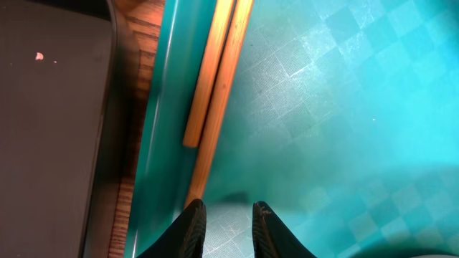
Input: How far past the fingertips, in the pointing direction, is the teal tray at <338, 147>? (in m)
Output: 0.023 m
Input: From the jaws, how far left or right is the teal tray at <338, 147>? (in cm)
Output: 5.2 cm to the right
